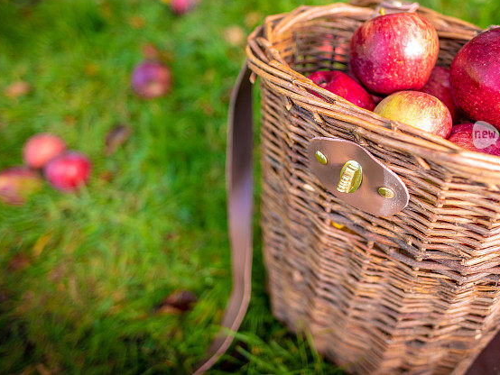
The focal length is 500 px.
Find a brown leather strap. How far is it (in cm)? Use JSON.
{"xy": [237, 212], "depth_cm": 48.2}
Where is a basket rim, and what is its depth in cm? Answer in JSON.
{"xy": [425, 141], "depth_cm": 28.3}
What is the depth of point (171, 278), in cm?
52.3
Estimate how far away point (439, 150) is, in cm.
27.5
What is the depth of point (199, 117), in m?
0.659
